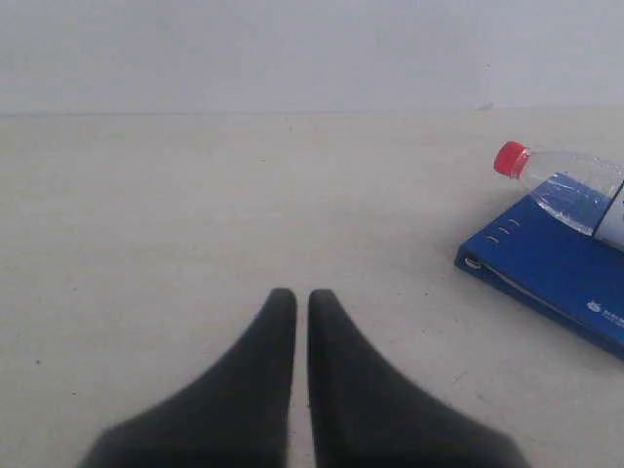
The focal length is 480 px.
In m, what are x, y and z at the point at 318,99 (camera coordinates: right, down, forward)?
(0.011, -0.156, 0.665)

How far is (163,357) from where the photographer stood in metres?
0.32

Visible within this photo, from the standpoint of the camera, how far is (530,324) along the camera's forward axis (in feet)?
1.17

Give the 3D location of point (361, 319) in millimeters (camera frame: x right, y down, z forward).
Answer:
(38, 80, 357)

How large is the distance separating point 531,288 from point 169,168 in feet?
1.25

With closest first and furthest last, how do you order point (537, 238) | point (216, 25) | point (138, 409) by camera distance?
point (138, 409)
point (537, 238)
point (216, 25)

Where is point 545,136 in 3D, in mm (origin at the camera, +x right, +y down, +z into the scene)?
(307, -100, 631)

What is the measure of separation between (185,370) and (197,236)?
0.15 m

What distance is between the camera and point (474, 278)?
398 mm

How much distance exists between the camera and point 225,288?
38.0cm

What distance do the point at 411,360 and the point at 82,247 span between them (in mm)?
290

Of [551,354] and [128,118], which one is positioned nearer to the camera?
[551,354]

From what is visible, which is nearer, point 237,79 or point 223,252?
point 223,252

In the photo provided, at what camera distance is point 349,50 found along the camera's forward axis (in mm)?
623

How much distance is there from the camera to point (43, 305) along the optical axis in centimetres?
36.1

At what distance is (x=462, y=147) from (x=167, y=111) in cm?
39.1

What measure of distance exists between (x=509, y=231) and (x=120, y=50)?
0.49 meters

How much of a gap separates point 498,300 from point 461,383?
0.09 meters

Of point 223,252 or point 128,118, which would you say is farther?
point 128,118

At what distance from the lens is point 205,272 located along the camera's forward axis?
395mm

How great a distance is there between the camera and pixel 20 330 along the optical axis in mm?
341

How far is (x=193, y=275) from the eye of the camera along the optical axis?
0.39 metres

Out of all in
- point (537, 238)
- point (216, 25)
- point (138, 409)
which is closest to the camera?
point (138, 409)
